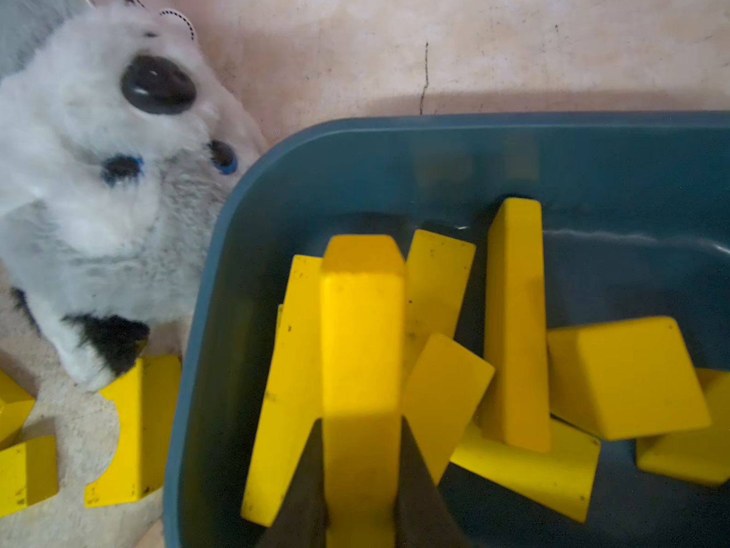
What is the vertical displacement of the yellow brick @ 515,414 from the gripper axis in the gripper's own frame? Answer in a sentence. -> I'd say 0.1 cm up.
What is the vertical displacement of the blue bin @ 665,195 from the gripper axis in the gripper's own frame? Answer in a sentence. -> I'd say 5.6 cm up.
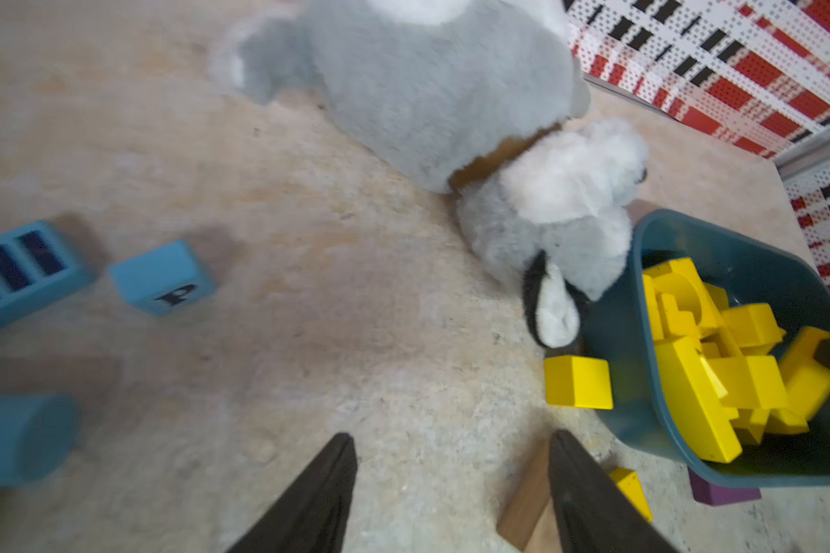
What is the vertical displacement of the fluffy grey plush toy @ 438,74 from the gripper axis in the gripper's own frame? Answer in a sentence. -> I'd say 9.8 cm up.
